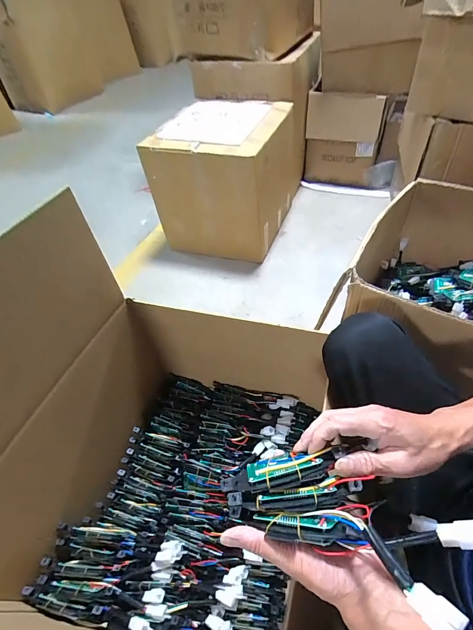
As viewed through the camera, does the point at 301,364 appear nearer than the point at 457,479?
No

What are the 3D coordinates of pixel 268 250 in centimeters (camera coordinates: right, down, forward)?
(14.0, -24.7, 143.6)

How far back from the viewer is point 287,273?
136.5cm

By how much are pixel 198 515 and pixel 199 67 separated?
1742 mm

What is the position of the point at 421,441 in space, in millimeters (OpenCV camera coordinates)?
(178, 123, 279)

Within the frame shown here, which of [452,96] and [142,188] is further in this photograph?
[142,188]

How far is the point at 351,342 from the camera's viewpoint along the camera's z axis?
1.459 feet

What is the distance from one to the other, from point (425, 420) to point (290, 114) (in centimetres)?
143.4

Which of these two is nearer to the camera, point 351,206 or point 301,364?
point 301,364

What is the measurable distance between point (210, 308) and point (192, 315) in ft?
2.242

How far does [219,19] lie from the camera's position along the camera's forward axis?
1487 millimetres

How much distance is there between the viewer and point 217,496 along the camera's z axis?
59.7cm

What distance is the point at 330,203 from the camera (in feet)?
5.685

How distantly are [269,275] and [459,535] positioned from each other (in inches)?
47.12

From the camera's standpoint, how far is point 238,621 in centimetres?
45.3

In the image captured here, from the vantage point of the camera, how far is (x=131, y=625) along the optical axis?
0.435 m

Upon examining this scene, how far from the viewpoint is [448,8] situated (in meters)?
0.987

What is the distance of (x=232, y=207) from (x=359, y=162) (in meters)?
0.805

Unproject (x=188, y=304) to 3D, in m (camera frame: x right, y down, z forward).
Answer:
(-0.185, -0.019, 1.376)

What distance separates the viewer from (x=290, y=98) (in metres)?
1.675

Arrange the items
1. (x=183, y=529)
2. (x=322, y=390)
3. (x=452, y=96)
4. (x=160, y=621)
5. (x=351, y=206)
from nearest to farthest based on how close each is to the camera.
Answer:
(x=160, y=621), (x=183, y=529), (x=322, y=390), (x=452, y=96), (x=351, y=206)

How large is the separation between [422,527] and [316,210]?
5.234ft

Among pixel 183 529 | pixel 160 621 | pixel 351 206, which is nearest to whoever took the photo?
pixel 160 621
